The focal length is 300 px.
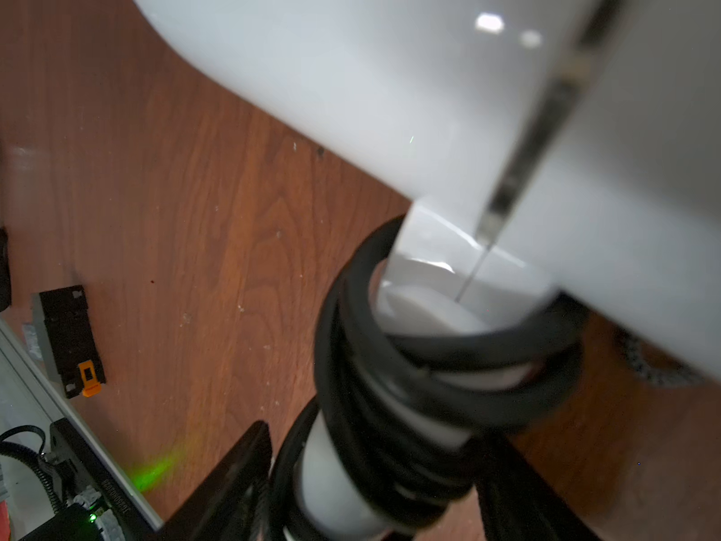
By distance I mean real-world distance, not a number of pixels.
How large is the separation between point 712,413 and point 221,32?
0.130m

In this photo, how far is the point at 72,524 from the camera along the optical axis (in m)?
0.255

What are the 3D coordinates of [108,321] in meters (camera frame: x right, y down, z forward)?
(-0.162, 0.031, 0.204)

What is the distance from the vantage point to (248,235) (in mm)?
128

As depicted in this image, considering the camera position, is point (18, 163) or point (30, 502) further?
point (30, 502)

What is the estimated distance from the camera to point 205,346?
0.518ft

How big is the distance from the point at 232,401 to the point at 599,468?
150mm

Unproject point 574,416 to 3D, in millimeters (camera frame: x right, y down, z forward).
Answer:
(58, 37, 80)

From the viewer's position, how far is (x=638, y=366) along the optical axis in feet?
0.234

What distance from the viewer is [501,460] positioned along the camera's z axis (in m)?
0.071

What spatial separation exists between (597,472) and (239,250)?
5.50 inches

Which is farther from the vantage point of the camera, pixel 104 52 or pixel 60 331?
pixel 60 331

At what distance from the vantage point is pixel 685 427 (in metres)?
0.069

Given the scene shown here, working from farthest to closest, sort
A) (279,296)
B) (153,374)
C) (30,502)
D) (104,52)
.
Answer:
(30,502)
(153,374)
(104,52)
(279,296)

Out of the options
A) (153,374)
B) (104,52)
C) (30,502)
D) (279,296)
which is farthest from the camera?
(30,502)

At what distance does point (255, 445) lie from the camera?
0.263 ft

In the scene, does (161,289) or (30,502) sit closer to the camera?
(161,289)

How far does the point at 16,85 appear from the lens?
7.97 inches

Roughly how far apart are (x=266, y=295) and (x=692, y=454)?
13.6 cm

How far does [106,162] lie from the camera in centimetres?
16.8

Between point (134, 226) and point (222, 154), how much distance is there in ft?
0.261

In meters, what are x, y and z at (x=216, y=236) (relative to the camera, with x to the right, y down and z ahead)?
(-0.063, -0.014, 0.137)

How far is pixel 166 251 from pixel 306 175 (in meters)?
0.095
